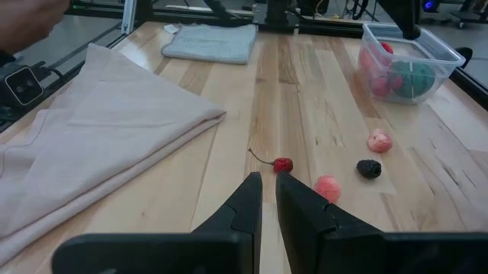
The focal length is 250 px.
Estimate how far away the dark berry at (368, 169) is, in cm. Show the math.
Physical size ≈ 2.5 cm
Opposite edges: (357, 169), (380, 169)
Apparent size = 380 - 357 = 23 px
Depth = focal length × physical size / apparent size = 250 × 2.5 / 23 = 27.2 cm
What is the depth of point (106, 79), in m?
0.416
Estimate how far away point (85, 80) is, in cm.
41.1
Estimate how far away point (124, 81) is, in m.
0.413
